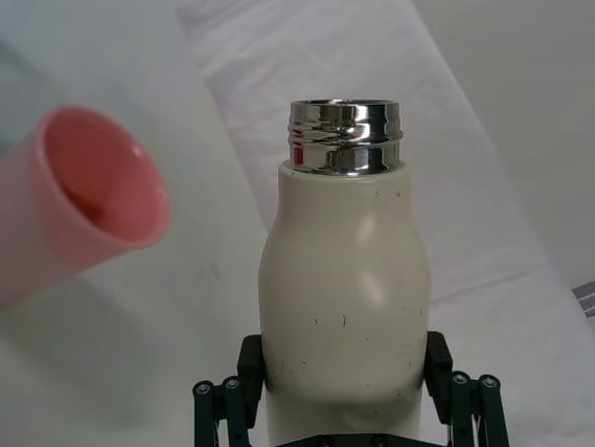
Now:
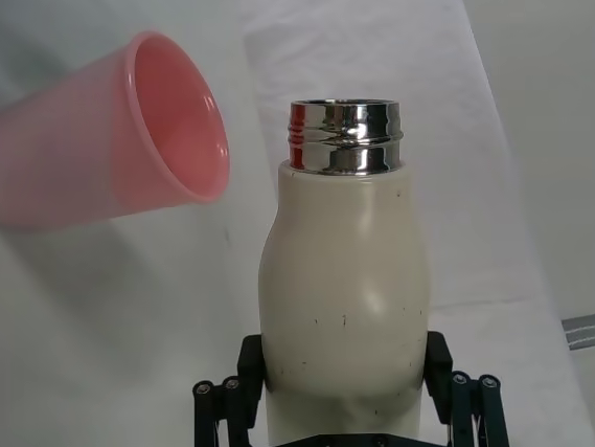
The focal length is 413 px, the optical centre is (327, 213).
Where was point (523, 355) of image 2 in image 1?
[537, 330]
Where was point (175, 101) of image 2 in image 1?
[107, 159]
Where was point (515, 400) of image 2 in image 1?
[538, 377]
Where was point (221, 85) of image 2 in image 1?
[187, 128]
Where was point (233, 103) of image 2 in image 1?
[204, 142]
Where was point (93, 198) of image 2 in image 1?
[38, 263]
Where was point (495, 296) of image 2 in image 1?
[497, 277]
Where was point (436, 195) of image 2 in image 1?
[419, 189]
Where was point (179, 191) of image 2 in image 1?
[109, 242]
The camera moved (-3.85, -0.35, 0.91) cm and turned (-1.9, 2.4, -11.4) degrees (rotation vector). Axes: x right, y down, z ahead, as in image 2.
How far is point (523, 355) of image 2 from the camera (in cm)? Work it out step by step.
Same point in image 1: (537, 330)
Lens distortion: small
With the camera's turn undone = (537, 330) rotated by (1.9, -2.4, 11.4) degrees = (489, 350)
Parallax in x = 489 - 523 = -34 px
Pixels from centre = 489 - 327 = 162 px
Depth = (focal length * move right - pixels from centre * move ahead) / parallax = (413 * (-3.85) - 162 * 0.91) / (-34) = (-1590.05 - 147.42) / (-34) = -1737.47 / (-34) = 51.1 cm
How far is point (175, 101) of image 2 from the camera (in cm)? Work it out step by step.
Same point in image 1: (107, 159)
Lens distortion: small
With the camera's turn undone = (107, 159) rotated by (1.9, -2.4, 11.4) degrees = (100, 98)
Parallax in x = 100 - 175 = -75 px
Pixels from centre = 100 - 327 = -227 px
Depth = (focal length * move right - pixels from centre * move ahead) / parallax = (413 * (-3.85) - (-227) * 0.91) / (-75) = (-1590.05 - (-206.57)) / (-75) = -1383.48 / (-75) = 18.4 cm
